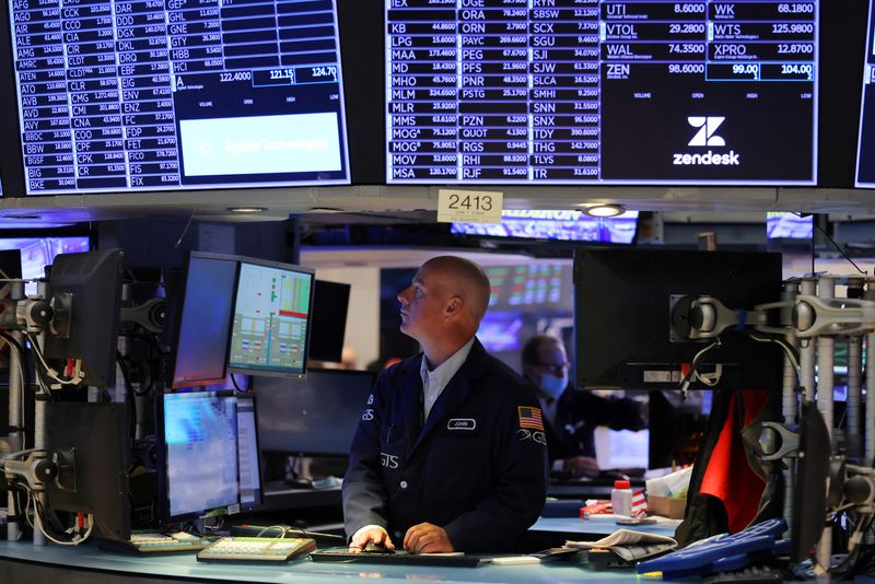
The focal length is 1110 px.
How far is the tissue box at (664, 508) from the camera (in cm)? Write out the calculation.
Edges: (647, 505), (685, 509)
Physical span ≈ 15.7 cm
Span in pixels = √((685 − 647)² + (509 − 505)²) = 38 px
Distance from the camera = focal length × physical span ÷ span in pixels = 1110 × 15.7 ÷ 38 = 458.6 cm
